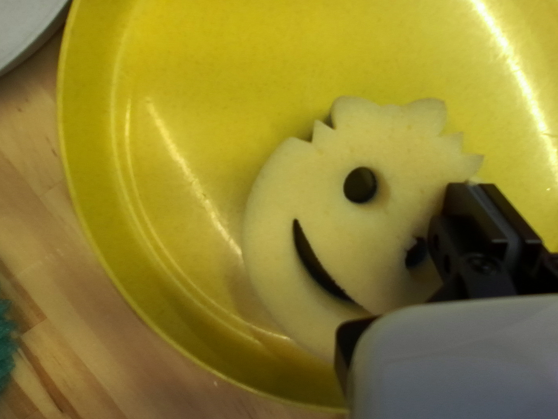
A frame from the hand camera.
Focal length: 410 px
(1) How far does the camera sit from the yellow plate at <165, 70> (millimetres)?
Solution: 193
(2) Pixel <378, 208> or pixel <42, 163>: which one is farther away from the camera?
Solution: pixel <42, 163>
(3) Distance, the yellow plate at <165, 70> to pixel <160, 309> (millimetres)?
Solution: 108
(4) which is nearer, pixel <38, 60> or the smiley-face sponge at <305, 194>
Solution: smiley-face sponge at <305, 194>
